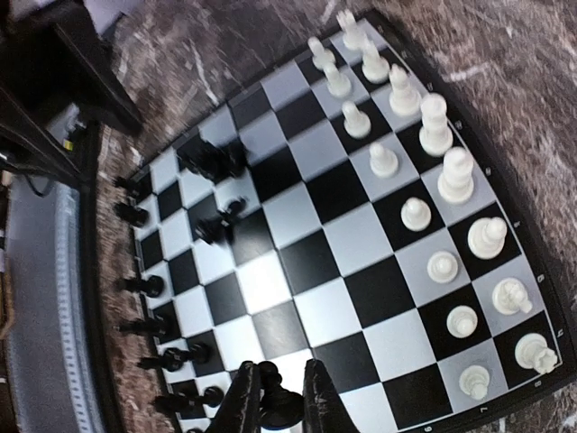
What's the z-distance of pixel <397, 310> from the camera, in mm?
About 149 mm.
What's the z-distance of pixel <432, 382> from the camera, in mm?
About 131 mm.
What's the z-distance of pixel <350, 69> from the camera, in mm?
About 192 mm.
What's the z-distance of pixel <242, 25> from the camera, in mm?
About 281 mm.
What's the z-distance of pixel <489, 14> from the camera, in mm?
About 163 mm.
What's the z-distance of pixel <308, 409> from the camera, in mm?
About 63 mm.
